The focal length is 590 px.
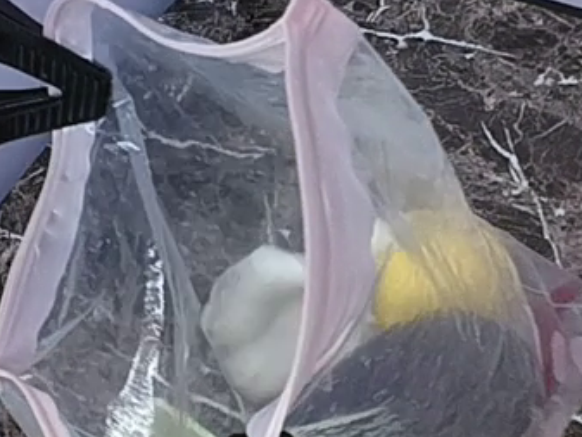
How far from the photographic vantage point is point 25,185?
66.3cm

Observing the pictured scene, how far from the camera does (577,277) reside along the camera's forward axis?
424mm

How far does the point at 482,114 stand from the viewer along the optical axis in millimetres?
523

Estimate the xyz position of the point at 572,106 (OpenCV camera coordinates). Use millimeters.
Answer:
(261, -98, 497)

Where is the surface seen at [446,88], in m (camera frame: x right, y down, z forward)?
(0.151, -0.123, 0.549)

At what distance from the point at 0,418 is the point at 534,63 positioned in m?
0.627

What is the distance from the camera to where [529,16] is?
1.840ft

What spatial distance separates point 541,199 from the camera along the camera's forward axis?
467 mm

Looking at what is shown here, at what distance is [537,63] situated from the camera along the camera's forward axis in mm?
530

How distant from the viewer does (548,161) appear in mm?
479

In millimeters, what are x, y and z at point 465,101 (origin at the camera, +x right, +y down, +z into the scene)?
(166, -109, 537)

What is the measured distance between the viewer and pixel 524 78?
0.528 metres

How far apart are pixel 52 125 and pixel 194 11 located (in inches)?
23.79

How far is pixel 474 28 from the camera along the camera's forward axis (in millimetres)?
575

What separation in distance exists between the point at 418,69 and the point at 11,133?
18.41 inches
